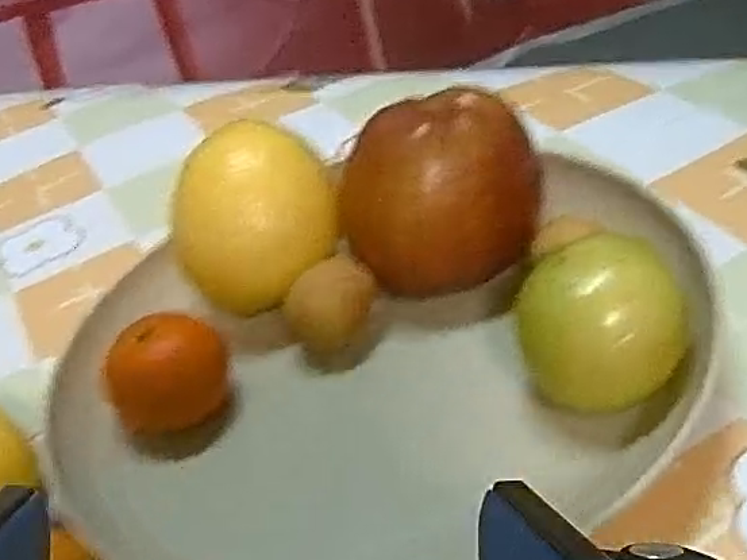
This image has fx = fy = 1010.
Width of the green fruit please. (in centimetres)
Approximately 4.5 centimetres.
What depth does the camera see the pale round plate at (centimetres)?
Approximately 26.6 centimetres.
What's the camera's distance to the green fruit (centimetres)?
Approximately 24.5 centimetres.
